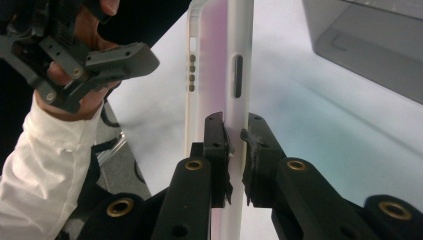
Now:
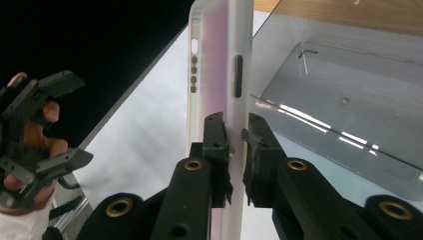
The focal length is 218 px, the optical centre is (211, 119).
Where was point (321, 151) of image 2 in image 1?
[413, 94]
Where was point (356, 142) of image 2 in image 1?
out of view
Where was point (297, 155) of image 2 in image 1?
[374, 97]
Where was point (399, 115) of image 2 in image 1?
out of view
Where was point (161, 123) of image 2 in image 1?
hidden
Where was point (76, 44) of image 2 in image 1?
out of view
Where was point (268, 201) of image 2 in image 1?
on the gripper
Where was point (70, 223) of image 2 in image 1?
[106, 161]
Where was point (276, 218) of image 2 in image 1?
on the gripper
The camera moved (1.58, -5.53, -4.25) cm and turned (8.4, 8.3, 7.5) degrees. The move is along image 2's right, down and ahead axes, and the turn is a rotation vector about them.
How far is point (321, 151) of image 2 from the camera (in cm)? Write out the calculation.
Same point in image 1: (413, 94)
Lens distortion: small
Without the rotation = (413, 94) rotated by (-8.4, -8.3, -7.5) degrees = (357, 106)
Disparity in y = 106 - 151 = -45 px
Pixels from centre = 106 - 119 = -13 px
Depth = (focal length × move down - pixels from centre × move ahead) / disparity = (218 × (-5.53) - (-13) × (-4.25)) / (-45) = (-1205.54 - 55.25) / (-45) = -1260.79 / (-45) = 28.0 cm
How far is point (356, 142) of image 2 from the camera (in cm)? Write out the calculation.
Same point in image 1: out of view, so can't triangulate
Depth by eye ≈ 26.2 cm
